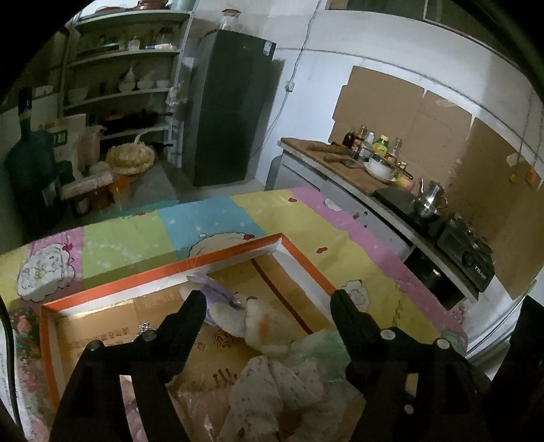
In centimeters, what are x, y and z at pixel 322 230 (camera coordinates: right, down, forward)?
(8.9, -1.1, 34.7)

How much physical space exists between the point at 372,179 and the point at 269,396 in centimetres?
101.7

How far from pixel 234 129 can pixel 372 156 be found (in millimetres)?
1285

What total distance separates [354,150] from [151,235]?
4.385 ft

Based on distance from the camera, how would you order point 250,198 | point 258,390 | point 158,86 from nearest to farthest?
point 258,390 → point 250,198 → point 158,86

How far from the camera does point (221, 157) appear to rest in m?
1.83

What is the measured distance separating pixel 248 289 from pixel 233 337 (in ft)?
0.20

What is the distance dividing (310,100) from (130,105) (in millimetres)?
1576

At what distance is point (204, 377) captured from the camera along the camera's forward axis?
141 millimetres

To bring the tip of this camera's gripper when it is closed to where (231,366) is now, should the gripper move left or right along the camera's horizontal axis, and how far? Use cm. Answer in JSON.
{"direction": "left", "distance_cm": 3.4}

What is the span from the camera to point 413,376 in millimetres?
165

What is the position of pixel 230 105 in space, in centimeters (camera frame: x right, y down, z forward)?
(-34.2, -112.5, 149.6)

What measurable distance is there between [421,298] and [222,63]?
1810mm

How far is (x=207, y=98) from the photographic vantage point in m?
1.33

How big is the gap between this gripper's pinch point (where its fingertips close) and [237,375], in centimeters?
9.1

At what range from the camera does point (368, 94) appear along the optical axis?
3.400 ft

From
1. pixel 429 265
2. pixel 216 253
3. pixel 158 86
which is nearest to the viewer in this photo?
pixel 216 253

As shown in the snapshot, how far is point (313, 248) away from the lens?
305mm

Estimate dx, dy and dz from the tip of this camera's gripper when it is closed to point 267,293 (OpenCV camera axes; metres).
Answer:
(-0.003, 0.027, 0.096)

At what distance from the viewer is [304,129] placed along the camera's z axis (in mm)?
1585

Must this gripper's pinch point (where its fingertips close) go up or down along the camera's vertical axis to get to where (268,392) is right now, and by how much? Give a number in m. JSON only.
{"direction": "down", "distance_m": 0.060}

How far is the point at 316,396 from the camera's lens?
107 mm

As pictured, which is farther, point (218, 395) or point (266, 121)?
point (266, 121)

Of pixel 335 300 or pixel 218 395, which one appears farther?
pixel 218 395

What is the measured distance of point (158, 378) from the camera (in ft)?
0.17

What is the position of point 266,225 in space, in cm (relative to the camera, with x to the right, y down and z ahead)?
(-0.6, -1.9, 32.6)

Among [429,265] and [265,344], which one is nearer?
[265,344]
